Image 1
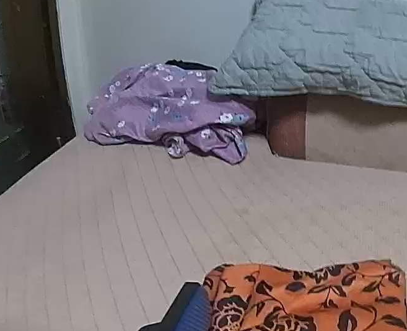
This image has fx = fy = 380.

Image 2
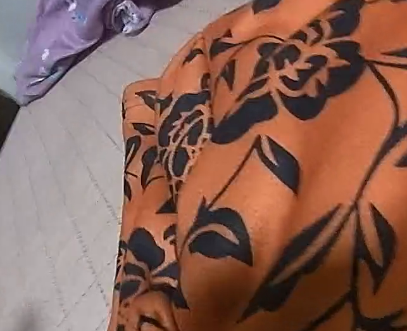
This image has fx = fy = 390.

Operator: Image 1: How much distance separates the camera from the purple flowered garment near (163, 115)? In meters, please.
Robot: 0.881
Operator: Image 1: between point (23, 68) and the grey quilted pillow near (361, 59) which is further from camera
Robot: point (23, 68)
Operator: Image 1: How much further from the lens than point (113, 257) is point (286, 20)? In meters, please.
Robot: 0.267
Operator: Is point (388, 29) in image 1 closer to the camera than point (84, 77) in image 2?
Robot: no
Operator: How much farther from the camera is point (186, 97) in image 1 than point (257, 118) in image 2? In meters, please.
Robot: 0.763
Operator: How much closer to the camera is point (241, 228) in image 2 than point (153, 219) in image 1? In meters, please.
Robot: 0.565
